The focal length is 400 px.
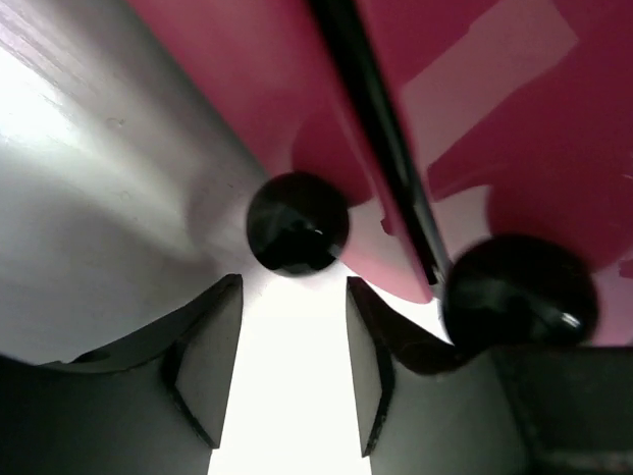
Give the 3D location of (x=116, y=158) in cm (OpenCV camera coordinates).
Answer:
(-5.3, -2.1, 10.4)

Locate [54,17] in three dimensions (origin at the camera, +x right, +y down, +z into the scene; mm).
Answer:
(-56, -47, 84)

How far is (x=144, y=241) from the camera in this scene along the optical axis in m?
0.120

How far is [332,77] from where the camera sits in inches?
2.79

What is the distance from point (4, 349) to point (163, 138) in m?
0.069

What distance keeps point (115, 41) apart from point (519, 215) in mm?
98

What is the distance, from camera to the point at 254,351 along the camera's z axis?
0.184m

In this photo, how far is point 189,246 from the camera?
13.3 cm

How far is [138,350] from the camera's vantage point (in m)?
0.077

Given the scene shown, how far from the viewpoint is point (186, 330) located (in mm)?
89

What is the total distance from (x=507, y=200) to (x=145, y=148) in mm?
92

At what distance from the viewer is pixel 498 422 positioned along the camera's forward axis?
3.8 centimetres

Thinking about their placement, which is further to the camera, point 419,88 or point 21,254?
point 21,254

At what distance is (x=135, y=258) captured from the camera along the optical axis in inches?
4.69

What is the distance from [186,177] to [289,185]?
4.2 cm

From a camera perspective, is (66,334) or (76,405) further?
(66,334)

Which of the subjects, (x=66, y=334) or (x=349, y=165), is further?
(x=66, y=334)

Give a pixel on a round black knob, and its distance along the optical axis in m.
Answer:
(297, 222), 0.096 m
